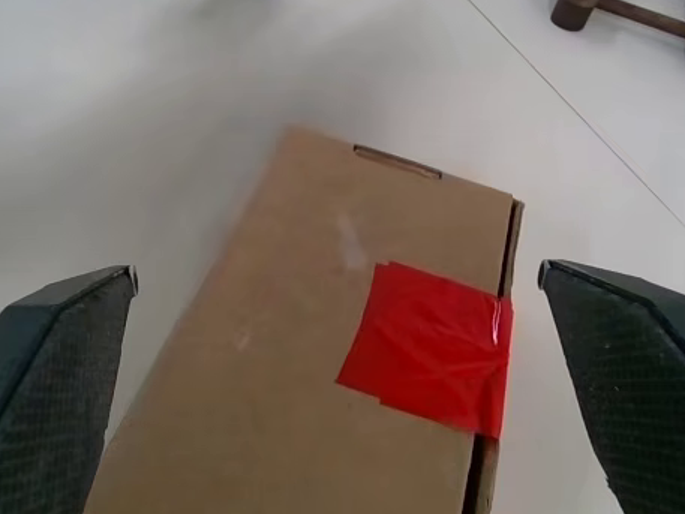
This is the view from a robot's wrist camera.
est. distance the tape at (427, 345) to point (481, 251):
4.2 centimetres
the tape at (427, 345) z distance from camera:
17.1 centimetres
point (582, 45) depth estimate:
39.0 centimetres
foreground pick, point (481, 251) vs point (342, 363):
point (342, 363)
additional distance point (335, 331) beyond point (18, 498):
11.0 centimetres
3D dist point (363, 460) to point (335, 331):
3.7 centimetres
